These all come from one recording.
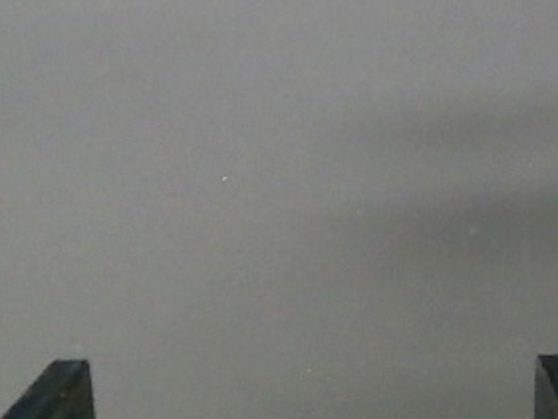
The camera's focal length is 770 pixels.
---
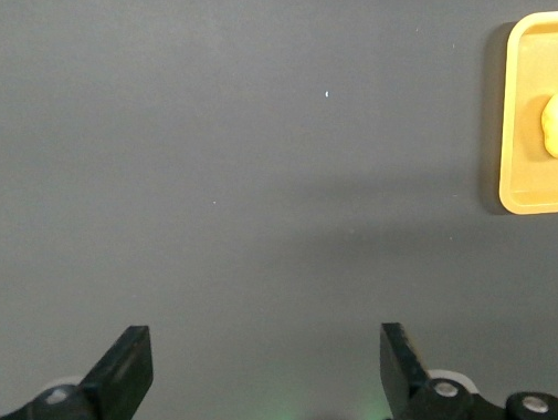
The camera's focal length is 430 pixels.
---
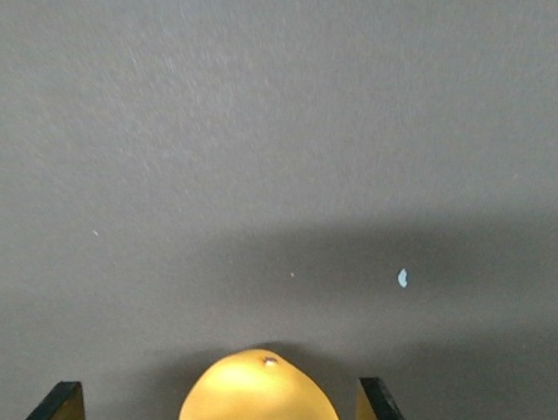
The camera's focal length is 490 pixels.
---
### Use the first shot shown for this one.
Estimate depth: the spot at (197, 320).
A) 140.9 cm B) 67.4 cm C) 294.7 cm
B

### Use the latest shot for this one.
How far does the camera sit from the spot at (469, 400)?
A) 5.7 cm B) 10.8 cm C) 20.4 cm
C

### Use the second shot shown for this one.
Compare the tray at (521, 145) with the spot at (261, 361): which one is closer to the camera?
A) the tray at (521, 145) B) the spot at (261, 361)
A

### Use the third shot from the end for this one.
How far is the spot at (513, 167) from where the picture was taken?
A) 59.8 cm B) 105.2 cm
A

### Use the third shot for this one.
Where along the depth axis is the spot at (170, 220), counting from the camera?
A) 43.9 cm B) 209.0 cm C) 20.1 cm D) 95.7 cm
C

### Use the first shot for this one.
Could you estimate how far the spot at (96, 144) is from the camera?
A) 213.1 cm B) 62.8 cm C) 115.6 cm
B

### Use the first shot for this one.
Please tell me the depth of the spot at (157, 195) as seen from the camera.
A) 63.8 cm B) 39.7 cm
A

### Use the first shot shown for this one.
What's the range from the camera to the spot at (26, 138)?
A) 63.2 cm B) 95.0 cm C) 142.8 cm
A

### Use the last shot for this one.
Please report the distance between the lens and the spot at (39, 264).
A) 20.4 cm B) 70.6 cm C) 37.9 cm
A

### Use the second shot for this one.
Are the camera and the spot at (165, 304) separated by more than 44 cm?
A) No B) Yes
B

